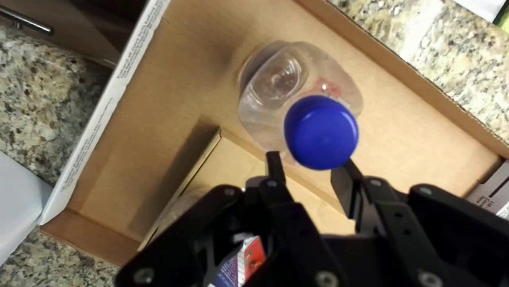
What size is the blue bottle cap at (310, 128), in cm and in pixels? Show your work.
Physical span ≈ 3.2 cm
Edges: (285, 116), (353, 150)
Span in the image = √((353 − 285)² + (150 − 116)²) = 76 px
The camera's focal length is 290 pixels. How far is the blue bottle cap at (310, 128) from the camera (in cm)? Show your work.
Distance from the camera = focal length × physical span ÷ span in the image = 290 × 3.2 ÷ 76 = 12.2 cm
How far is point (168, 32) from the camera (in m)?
0.270
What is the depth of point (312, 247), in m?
0.081
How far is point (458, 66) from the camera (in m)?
0.299
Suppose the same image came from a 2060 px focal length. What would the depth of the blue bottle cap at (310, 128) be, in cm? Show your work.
Distance from the camera = focal length × physical span ÷ span in the image = 2060 × 3.2 ÷ 76 = 86.7 cm
